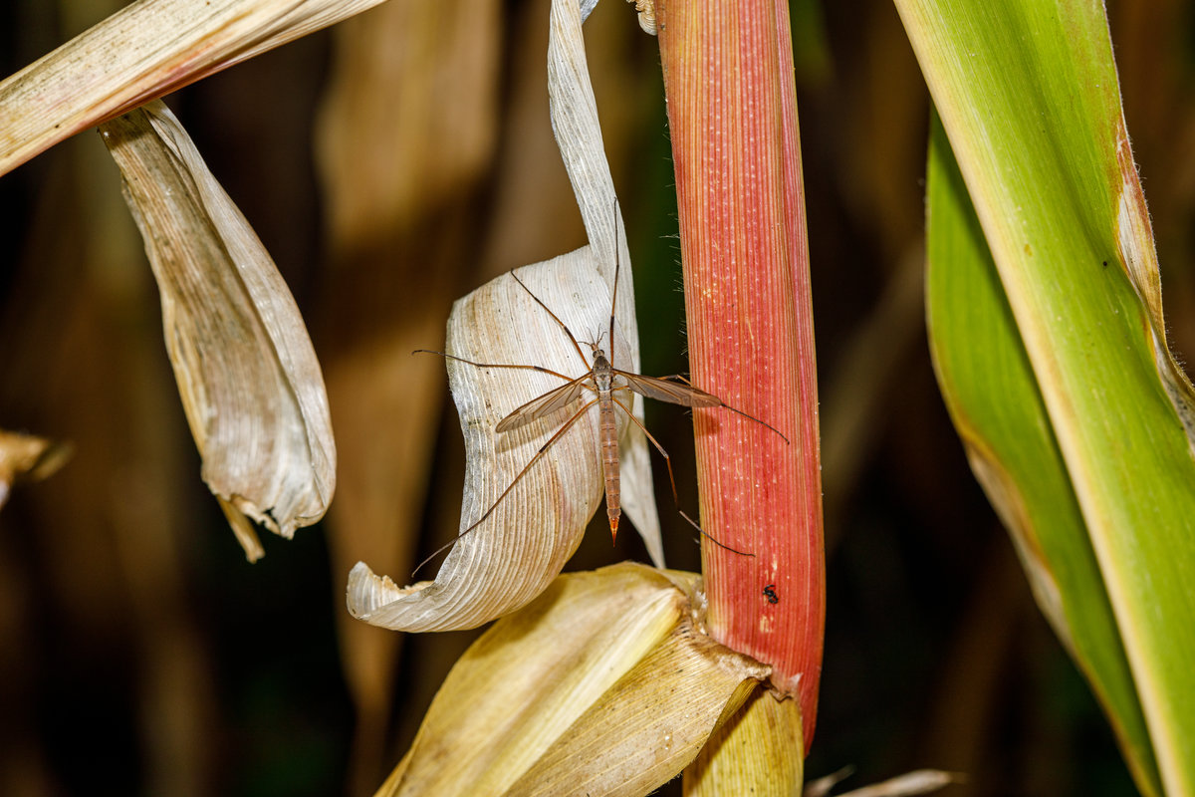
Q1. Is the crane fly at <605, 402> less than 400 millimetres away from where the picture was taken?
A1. Yes

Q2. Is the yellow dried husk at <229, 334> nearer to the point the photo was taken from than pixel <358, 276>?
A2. Yes

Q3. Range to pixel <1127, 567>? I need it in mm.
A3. 181 millimetres

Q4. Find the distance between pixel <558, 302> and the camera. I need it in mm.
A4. 177 millimetres

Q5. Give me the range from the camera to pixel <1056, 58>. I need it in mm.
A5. 176 millimetres

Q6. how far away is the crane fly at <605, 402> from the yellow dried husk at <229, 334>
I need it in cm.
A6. 6.1 centimetres

